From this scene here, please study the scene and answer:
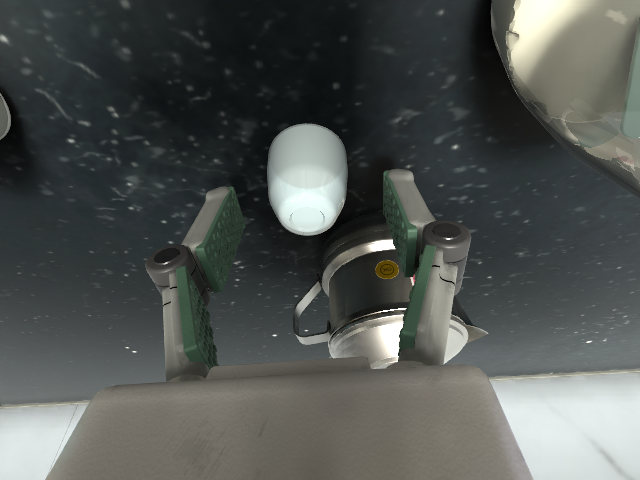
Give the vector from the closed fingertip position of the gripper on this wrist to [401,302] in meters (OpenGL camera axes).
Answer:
(0.048, -0.048, -0.014)

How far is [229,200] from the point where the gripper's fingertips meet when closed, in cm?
3.9

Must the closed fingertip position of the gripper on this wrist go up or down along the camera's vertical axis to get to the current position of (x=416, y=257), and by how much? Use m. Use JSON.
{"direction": "down", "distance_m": 0.022}

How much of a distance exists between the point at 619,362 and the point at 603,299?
223mm

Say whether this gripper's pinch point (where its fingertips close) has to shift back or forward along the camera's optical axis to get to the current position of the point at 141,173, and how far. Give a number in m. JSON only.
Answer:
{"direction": "forward", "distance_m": 0.032}

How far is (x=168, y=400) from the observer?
0.059 metres

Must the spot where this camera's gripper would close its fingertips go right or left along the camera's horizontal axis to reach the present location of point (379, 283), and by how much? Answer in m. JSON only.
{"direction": "right", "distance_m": 0.038}

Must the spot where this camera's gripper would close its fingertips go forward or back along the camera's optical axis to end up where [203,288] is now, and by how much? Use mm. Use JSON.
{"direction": "back", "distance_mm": 30}

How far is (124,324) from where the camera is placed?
33.0 cm

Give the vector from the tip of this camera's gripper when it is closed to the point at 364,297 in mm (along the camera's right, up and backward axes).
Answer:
(30, -47, -23)

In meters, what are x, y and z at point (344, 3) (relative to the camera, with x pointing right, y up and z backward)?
(0.010, 0.095, -0.129)

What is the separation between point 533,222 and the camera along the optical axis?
228 mm

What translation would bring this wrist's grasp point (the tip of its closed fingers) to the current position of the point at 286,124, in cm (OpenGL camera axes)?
(-1.3, 4.5, -1.0)

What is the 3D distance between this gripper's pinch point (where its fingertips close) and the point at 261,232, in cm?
8.2

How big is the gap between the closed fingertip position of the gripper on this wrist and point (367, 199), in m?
0.063

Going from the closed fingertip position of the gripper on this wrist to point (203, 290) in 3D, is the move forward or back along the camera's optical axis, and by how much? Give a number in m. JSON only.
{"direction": "back", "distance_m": 0.029}

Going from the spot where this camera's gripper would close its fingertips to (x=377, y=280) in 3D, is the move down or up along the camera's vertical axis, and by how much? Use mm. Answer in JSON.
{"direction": "down", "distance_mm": 38}

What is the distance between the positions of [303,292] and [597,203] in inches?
8.90

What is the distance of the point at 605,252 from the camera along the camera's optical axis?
25.7 centimetres

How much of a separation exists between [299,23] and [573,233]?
238 mm
